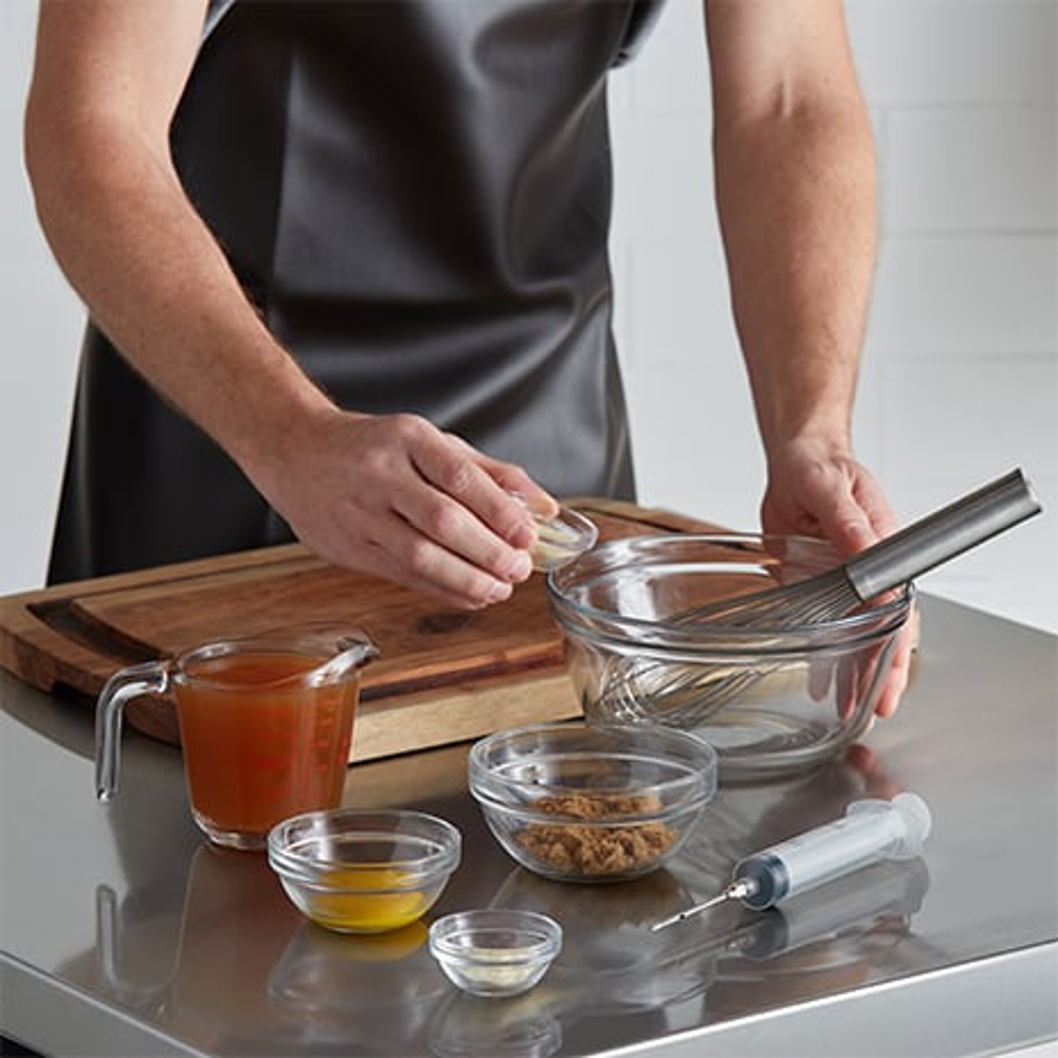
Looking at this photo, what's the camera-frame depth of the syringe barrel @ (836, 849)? 1.797 m
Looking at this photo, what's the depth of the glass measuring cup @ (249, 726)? 1.827 m
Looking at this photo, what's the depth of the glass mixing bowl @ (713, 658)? 1.876 m
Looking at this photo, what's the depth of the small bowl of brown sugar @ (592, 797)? 1.786 m
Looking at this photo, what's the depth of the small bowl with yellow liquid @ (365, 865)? 1.719 m
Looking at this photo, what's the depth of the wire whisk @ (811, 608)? 1.950 m
